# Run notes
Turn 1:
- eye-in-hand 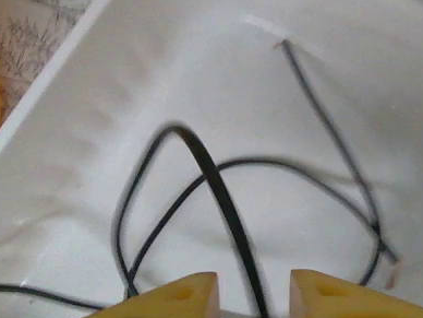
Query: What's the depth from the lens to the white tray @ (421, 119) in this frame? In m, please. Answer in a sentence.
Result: In this image, the depth of the white tray @ (421, 119) is roughly 0.187 meters.
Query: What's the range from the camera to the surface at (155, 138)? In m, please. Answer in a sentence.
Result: The distance from the camera to the surface at (155, 138) is 0.216 meters.
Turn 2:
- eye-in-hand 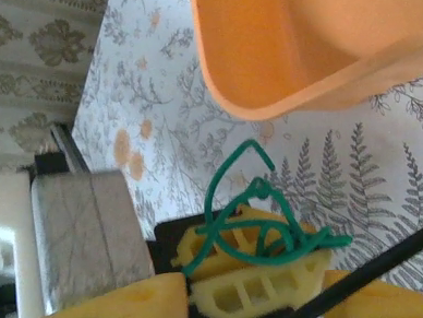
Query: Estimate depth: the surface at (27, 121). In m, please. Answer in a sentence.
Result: The z-distance from the camera to the surface at (27, 121) is 0.629 meters.
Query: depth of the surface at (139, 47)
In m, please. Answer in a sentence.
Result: The depth of the surface at (139, 47) is 0.432 meters.
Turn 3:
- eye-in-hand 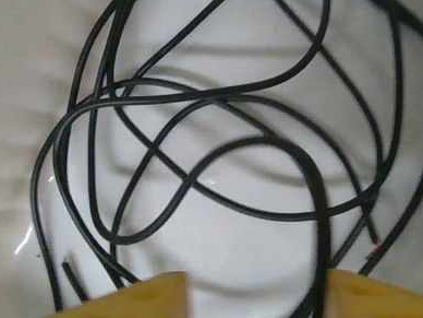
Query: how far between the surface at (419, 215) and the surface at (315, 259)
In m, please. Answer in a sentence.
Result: The estimated distance from the surface at (315, 259) to the surface at (419, 215) is 0.044 meters.
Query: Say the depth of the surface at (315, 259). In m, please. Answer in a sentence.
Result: Seen from the camera, the surface at (315, 259) lies at a depth of 0.167 meters.
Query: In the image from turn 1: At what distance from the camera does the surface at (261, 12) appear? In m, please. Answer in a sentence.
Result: The estimated depth of the surface at (261, 12) from the camera is 0.204 meters.
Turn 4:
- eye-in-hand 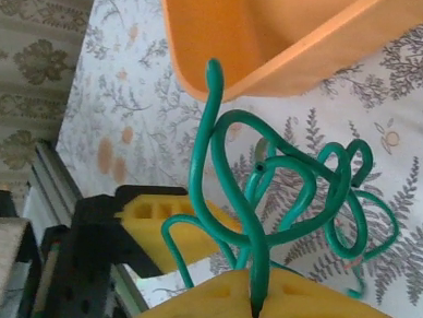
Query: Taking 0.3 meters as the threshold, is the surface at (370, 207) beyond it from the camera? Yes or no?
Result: no
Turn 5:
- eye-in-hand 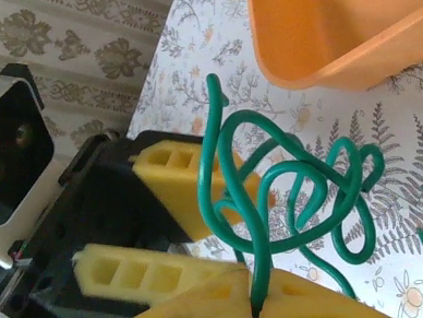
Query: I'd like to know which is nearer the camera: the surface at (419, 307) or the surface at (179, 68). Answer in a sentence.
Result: Looking at the surface at (419, 307) and the surface at (179, 68), what sits nearer the lens is the surface at (419, 307).
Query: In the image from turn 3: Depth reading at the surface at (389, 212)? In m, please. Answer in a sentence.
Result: The surface at (389, 212) appears at a camera distance of 0.158 meters.
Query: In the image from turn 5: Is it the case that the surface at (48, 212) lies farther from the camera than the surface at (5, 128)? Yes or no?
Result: yes
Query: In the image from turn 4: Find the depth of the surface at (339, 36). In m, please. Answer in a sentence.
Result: The distance between the lens and the surface at (339, 36) is 0.176 meters.
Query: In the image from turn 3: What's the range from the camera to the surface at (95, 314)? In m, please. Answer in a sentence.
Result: The depth of the surface at (95, 314) is 0.077 meters.
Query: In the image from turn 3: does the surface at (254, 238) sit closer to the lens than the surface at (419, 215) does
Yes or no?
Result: no
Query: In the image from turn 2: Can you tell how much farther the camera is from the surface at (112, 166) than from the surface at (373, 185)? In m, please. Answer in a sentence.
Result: The surface at (112, 166) sits deeper in the scene than the surface at (373, 185), by 0.258 meters.
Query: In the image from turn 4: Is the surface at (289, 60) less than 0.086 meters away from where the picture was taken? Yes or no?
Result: no
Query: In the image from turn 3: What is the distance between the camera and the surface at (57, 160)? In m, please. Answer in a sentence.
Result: The range from the camera to the surface at (57, 160) is 0.188 meters.
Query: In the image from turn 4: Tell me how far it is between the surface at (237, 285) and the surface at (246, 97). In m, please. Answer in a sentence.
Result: The distance separating the surface at (237, 285) and the surface at (246, 97) is roughly 0.231 meters.
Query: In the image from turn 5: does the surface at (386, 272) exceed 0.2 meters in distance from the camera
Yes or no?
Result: yes
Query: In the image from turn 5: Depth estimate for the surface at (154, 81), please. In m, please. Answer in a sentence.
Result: Along the camera's viewing axis, the surface at (154, 81) is 0.589 meters out.
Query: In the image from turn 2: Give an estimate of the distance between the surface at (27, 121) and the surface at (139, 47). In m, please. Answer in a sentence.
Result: The vector from the surface at (27, 121) to the surface at (139, 47) has a length of 0.279 meters.
